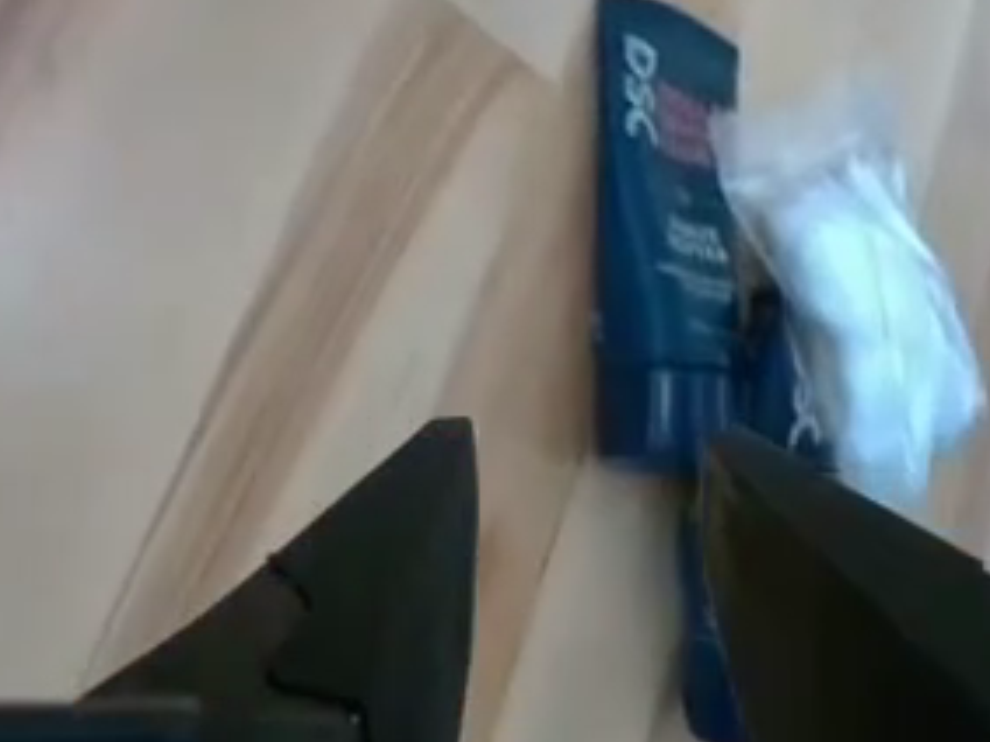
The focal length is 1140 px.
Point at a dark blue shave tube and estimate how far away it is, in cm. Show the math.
Pixel: (662, 54)
Opposite edges: (666, 5), (666, 474)
Apparent size = 474 - 5 = 469 px
True size ≈ 10.4 cm
Distance from the camera = focal length · true size / apparent size = 1140 · 10.4 / 469 = 25.3 cm
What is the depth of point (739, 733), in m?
0.255
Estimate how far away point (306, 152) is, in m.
0.204
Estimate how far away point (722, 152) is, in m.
0.260
